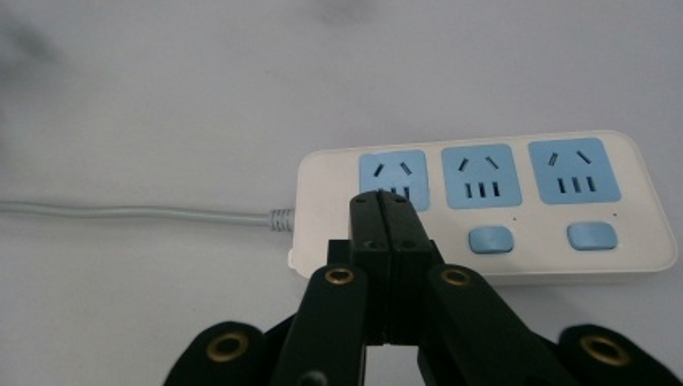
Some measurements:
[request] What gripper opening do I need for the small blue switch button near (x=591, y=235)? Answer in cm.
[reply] 1.2
